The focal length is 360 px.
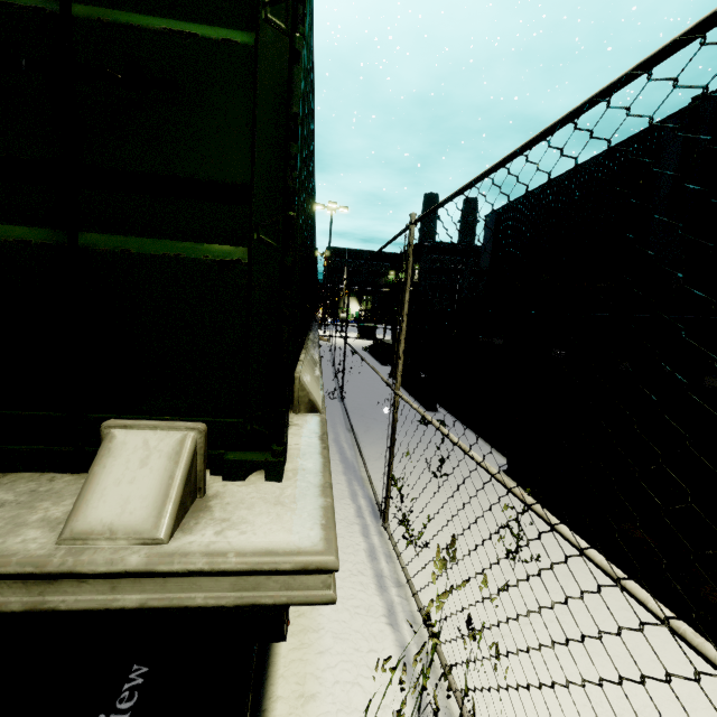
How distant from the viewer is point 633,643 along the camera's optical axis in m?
2.62

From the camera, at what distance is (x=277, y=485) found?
1.34m

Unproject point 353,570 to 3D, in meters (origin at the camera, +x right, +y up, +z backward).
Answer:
(-0.04, -1.75, -2.95)

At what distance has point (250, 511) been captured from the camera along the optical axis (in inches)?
45.7

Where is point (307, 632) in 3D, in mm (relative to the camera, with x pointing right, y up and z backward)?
(-326, -1750, -2291)

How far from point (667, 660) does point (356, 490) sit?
290 cm

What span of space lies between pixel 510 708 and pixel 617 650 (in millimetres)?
1051

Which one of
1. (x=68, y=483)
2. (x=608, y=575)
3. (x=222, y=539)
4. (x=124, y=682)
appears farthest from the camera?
(x=124, y=682)

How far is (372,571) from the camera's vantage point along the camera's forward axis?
9.85 ft

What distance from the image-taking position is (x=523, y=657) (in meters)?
2.45

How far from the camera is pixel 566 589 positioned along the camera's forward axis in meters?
3.12

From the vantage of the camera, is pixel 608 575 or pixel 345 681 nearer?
pixel 608 575

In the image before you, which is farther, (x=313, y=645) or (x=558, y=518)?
(x=558, y=518)

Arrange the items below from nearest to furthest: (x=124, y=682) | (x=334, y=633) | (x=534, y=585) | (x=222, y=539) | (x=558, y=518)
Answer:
(x=222, y=539), (x=124, y=682), (x=334, y=633), (x=534, y=585), (x=558, y=518)

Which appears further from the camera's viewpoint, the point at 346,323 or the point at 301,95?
the point at 346,323

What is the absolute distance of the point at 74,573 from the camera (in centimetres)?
89

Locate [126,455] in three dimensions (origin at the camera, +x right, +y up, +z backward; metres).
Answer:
(-0.71, -0.30, -1.10)

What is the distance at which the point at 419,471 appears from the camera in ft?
17.2

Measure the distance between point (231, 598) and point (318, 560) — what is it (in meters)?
0.25

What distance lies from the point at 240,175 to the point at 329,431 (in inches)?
212

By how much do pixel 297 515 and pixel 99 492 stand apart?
57 cm

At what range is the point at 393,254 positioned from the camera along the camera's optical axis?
254ft

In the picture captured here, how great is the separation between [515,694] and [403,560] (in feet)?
4.13
